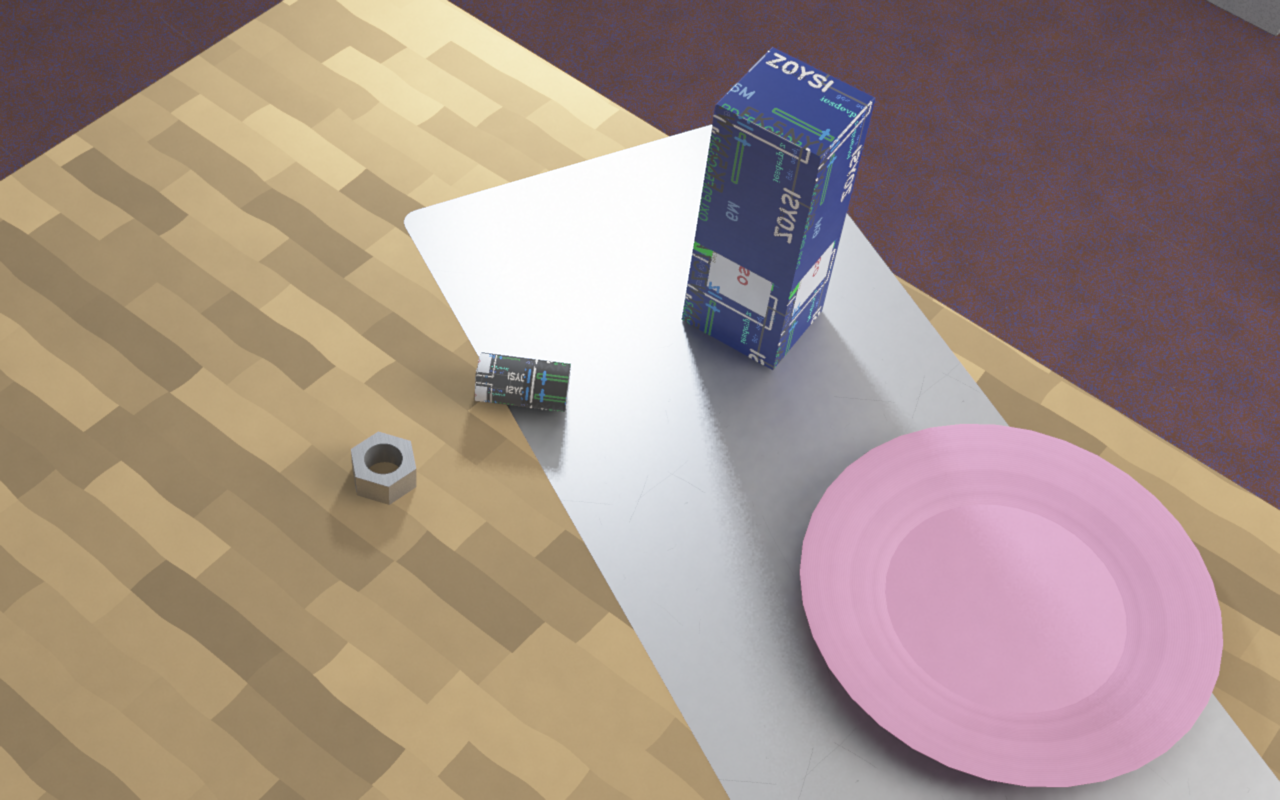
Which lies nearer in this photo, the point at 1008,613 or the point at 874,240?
the point at 1008,613

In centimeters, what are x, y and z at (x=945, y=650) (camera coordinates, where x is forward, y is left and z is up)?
(112.5, -18.9, -15.5)

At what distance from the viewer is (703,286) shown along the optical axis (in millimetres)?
1242

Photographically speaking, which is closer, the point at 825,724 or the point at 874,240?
the point at 825,724

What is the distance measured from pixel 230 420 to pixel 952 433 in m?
0.478

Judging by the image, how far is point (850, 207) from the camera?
8.581 ft

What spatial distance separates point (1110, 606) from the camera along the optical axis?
3.794 feet

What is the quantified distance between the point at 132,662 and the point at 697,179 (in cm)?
55.5

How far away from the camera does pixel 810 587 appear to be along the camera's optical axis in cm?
113.0

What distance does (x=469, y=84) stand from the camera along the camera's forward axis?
1414 millimetres

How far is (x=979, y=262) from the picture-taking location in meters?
2.569

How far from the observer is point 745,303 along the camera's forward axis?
1229mm

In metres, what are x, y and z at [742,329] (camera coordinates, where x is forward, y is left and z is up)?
(1.248, -0.070, 0.048)

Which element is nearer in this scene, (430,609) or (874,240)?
(430,609)

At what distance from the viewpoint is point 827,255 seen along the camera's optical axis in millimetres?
1231

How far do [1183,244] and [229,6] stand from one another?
1467 millimetres

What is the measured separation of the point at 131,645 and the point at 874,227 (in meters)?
1.687
